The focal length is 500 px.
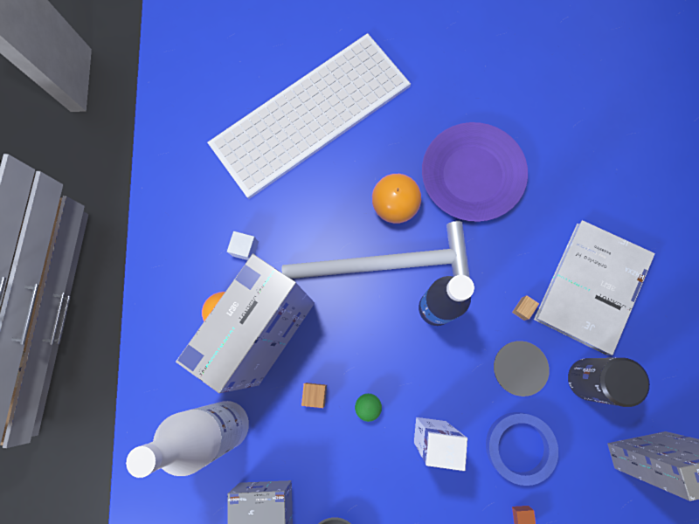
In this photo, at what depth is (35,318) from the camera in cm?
150.5

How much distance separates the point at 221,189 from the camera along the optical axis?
2.894 ft

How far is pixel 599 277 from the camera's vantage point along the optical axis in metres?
0.803

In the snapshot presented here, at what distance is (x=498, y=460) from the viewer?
75.1 centimetres

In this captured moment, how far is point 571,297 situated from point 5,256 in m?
1.332

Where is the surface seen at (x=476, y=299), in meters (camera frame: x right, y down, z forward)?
(0.212, 0.062, 0.824)

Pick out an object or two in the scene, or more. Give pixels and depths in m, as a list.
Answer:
- box (246, 328): 0.612 m
- coaster (521, 368): 0.795 m
- keyboard (308, 115): 0.885 m

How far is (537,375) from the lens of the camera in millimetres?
792

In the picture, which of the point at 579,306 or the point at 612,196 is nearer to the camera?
the point at 579,306

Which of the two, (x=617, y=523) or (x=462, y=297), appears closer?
(x=462, y=297)

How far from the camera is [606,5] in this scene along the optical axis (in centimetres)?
92.2

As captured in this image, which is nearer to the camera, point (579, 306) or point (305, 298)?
point (305, 298)

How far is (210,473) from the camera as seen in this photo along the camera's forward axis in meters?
0.787

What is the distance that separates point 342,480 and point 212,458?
23.2 centimetres

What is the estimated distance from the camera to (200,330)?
61.4 centimetres

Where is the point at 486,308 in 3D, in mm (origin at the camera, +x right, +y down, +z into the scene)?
(227, 77, 821)

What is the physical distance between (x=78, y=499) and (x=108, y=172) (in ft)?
3.697

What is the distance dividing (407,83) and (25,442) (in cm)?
153.1
